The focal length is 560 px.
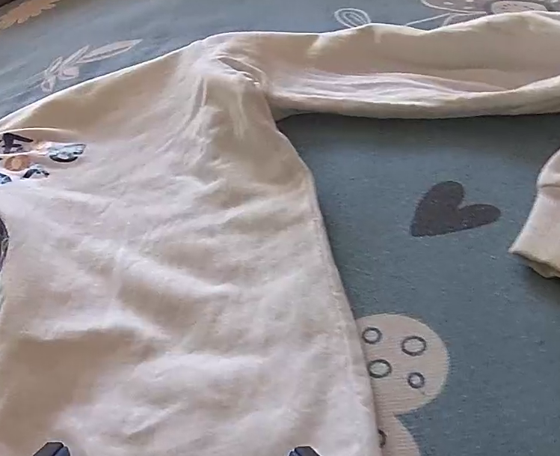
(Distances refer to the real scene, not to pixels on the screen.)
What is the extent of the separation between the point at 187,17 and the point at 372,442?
1.494ft

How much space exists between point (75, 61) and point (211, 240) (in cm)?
35.4

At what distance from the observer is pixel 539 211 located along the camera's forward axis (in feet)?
0.74

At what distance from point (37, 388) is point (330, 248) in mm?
141

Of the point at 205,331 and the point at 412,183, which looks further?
the point at 412,183

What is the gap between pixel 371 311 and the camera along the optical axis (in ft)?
0.73

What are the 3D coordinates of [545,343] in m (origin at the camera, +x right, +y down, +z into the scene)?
(0.102, 0.039, 0.192)

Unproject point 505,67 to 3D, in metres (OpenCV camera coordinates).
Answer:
(0.135, -0.098, 0.303)

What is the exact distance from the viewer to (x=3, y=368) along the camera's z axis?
0.21 metres

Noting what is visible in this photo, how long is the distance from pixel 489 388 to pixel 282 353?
82mm

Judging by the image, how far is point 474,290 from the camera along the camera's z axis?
217mm

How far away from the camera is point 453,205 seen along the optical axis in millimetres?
253

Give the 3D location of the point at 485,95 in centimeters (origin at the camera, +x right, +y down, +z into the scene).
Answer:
(11.1, -7.3, 28.1)

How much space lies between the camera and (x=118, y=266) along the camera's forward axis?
27.1 centimetres

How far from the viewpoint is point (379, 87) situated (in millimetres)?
326

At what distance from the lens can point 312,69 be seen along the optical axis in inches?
14.07

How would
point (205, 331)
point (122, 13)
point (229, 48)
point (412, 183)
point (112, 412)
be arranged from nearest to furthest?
point (112, 412) < point (205, 331) < point (412, 183) < point (229, 48) < point (122, 13)

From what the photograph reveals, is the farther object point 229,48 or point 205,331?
point 229,48

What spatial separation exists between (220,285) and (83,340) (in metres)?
0.07

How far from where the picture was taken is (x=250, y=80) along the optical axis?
11.80 inches

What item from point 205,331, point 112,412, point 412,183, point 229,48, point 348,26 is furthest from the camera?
point 348,26

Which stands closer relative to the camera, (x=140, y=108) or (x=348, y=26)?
(x=140, y=108)

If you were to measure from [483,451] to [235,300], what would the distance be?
0.402 ft
